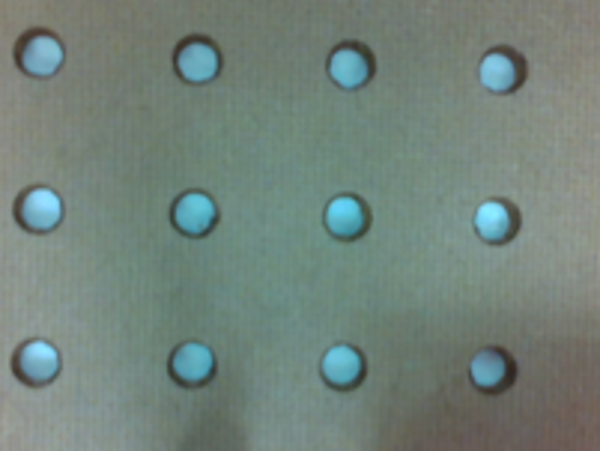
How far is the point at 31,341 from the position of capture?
0.496 ft

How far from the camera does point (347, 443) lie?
0.502ft

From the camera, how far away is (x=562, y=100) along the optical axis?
156 millimetres

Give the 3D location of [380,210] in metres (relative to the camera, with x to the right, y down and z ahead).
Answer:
(0.014, -0.003, 0.154)

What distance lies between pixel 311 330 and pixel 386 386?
0.016 m

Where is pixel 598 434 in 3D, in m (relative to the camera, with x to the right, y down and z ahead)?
(0.051, 0.036, 0.155)

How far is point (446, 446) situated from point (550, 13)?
7.5cm

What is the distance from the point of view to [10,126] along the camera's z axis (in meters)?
0.151

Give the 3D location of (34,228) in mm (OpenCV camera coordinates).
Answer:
(-44, 1, 153)

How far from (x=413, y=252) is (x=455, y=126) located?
0.073ft

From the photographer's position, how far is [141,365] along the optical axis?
0.151 metres

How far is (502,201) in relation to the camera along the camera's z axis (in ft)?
0.510

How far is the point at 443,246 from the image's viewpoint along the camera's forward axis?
0.154 metres

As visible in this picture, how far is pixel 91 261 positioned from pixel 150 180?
1.7cm

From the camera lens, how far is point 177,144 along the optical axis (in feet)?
0.500

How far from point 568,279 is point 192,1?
0.256 ft

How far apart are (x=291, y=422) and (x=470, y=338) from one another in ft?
0.110

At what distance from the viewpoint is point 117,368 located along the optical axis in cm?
15.1
